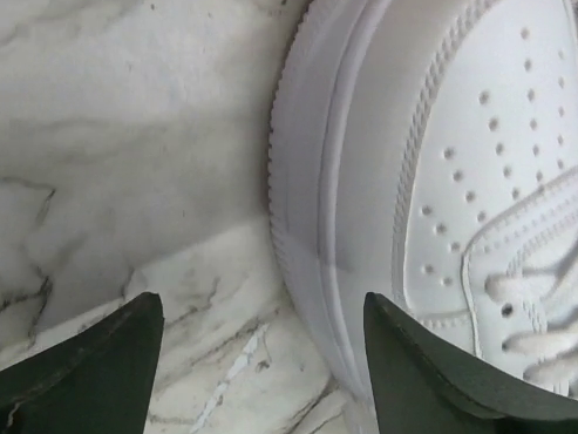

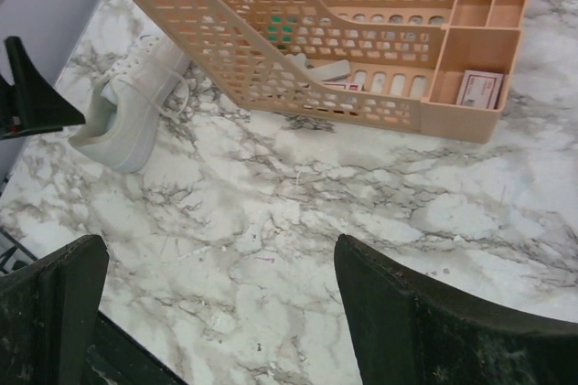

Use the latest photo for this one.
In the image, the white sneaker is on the left.
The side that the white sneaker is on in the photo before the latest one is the right.
